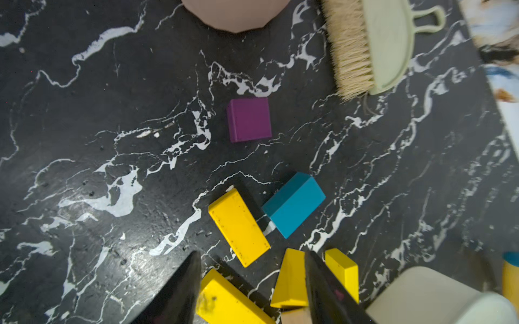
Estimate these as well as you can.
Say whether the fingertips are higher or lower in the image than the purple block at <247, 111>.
Lower.
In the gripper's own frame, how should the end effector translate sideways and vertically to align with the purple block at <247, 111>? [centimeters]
0.5 centimeters to the left and 5.6 centimeters up.
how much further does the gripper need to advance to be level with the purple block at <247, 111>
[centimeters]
7.2 centimeters.
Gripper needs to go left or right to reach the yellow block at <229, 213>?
Left.
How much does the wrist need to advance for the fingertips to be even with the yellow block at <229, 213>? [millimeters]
53 millimeters.
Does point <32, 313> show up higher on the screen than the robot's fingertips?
No.
